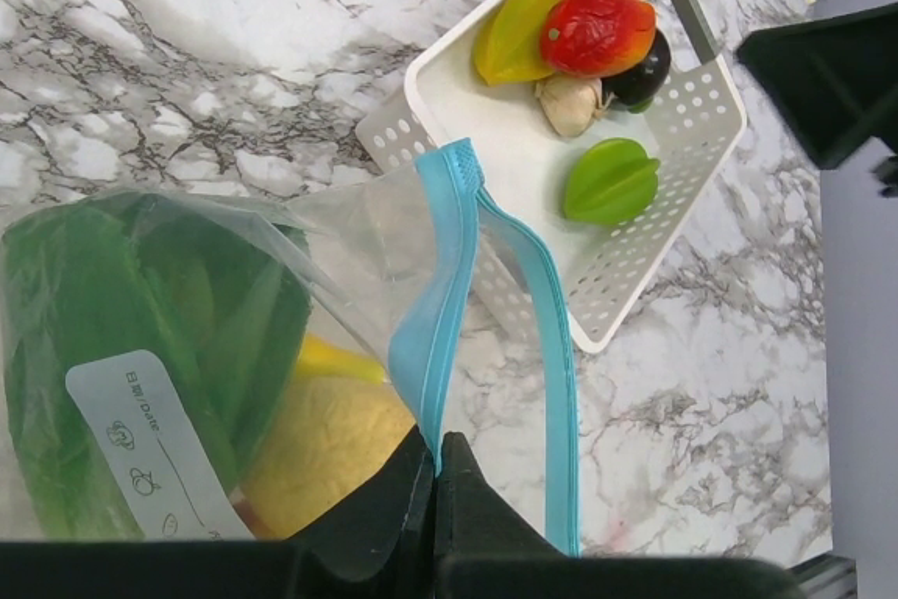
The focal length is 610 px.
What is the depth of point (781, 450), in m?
0.71
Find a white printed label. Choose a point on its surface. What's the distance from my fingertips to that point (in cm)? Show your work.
Where the fingertips would meet: at (436, 446), depth ≈ 14.9 cm
White printed label: at (123, 393), depth ≈ 19.9 cm
Forward = object depth - fingertip depth = 19.9 - 14.9 = 5.0 cm
Right of the fingertips ≈ -10.5 cm
Down from the fingertips ≈ -1.1 cm
Total distance = √(forward² + right² + down²) = √(5.0² + (-10.5)² + (-1.1)²) = 11.7 cm
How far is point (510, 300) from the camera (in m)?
0.43
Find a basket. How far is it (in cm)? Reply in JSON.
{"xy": [692, 127], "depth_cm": 54.4}
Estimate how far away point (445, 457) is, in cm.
12.0
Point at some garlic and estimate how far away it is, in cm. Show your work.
Location: (571, 100)
Edge pixels: (545, 115), (601, 87)
Size in pixels = √((601 - 545)² + (115 - 87)²) = 63 px
True size ≈ 4.6 cm
Distance from the camera = focal length × true size / size in pixels = 610 × 4.6 / 63 = 44.5 cm
